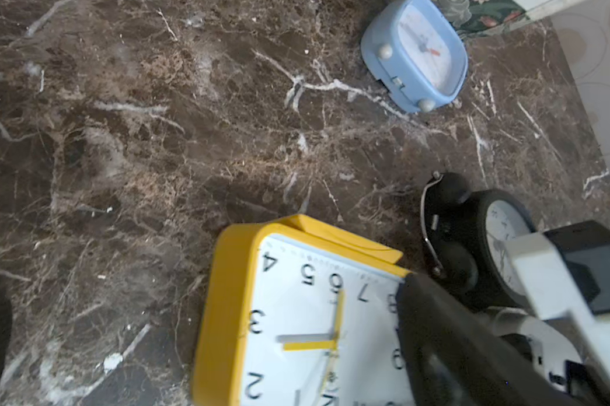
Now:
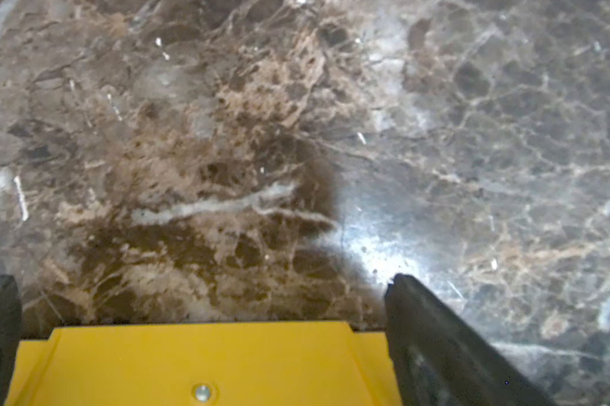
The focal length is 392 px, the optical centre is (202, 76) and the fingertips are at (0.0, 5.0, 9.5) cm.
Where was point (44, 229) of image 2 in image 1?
[49, 98]
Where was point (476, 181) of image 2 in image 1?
[235, 125]
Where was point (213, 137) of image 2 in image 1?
[136, 78]
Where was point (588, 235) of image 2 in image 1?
[276, 157]
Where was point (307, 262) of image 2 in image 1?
[169, 144]
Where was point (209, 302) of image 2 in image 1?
[122, 154]
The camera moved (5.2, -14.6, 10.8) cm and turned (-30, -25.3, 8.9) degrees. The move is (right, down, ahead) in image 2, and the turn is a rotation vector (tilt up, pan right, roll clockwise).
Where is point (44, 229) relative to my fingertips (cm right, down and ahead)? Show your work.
Match in image 1: (49, 98)
Lens distortion: small
With the camera's turn undone = (49, 98) rotated by (30, 25.3, -8.9) degrees = (215, -107)
Parallax in y = -107 − 229 = -336 px
Pixels from centre = -107 − 76 = -183 px
Depth = (focal length × move down − pixels from centre × move ahead) / parallax = (392 × (-14.6) − (-183) × 10.8) / (-336) = (-5723.2 − (-1976.4)) / (-336) = -3746.8 / (-336) = 11.2 cm
Right of the camera ≈ -4.5 cm
Down from the camera ≈ 4.1 cm
Offset = (right, down, depth) − fingertips = (-4.5, 4.1, 11.2) − (0.0, 5.0, 9.5) = (-4.5, -0.9, 1.7) cm
Between the fingers? no
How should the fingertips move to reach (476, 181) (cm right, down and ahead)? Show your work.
Match in image 1: (235, 125)
Lens distortion: small
With the camera's turn undone = (235, 125) rotated by (30, 25.3, -8.9) degrees = (436, -127)
Parallax in y = -127 − 181 = -308 px
Pixels from centre = -127 − 76 = -203 px
Depth = (focal length × move down − pixels from centre × move ahead) / parallax = (392 × (-14.6) − (-203) × 10.8) / (-308) = (-5723.2 − (-2192.4)) / (-308) = -3530.8 / (-308) = 11.5 cm
Right of the camera ≈ 8.0 cm
Down from the camera ≈ 2.9 cm
Offset = (right, down, depth) − fingertips = (8.0, 2.9, 11.5) − (0.0, 5.0, 9.5) = (8.0, -2.1, 2.0) cm
Between the fingers? no
